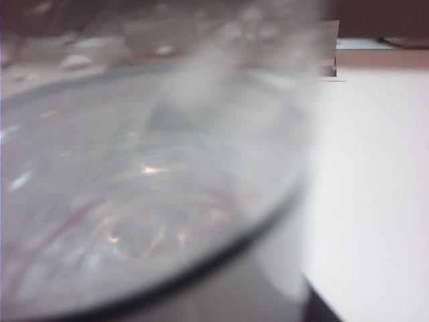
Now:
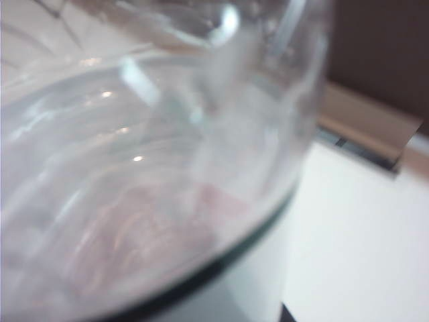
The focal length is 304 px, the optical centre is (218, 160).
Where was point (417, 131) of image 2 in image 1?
[340, 35]
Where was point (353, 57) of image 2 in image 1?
out of view
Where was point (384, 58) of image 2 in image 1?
out of view
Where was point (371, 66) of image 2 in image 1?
out of view
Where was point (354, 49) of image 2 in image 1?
out of view
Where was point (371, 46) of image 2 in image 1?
out of view
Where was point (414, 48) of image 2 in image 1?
out of view
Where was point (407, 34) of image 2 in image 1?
out of view
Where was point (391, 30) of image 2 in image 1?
out of view
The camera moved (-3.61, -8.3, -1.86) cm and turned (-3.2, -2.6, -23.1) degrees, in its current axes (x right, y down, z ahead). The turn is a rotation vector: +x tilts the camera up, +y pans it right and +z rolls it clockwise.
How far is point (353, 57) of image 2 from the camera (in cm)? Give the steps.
Match in image 1: out of view, so can't triangulate
Depth by eye ≈ 49.8 cm
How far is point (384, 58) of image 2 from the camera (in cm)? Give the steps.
Match in image 1: out of view, so can't triangulate
Depth by eye ≈ 47.7 cm
